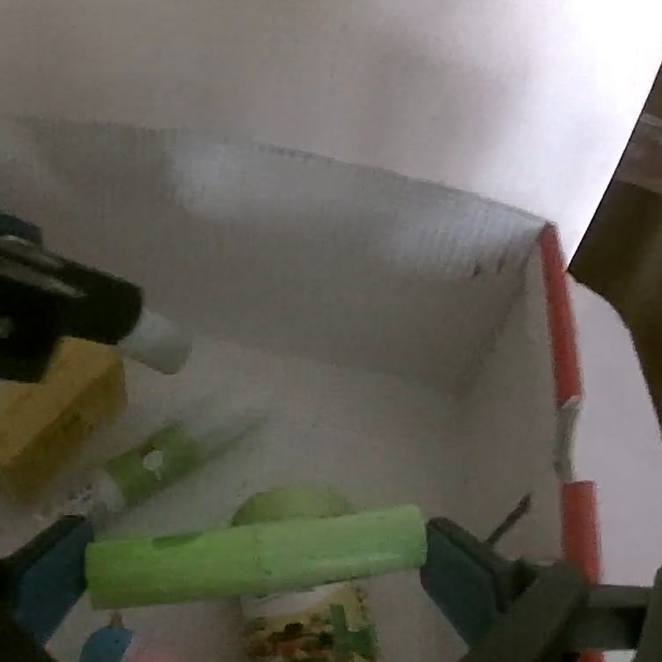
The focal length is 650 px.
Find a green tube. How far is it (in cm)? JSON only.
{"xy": [275, 553], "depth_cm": 14.1}
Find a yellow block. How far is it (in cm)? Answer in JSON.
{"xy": [28, 432], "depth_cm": 23.3}
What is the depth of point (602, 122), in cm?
89.3
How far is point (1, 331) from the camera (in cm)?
10.3
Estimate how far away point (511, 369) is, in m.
0.237
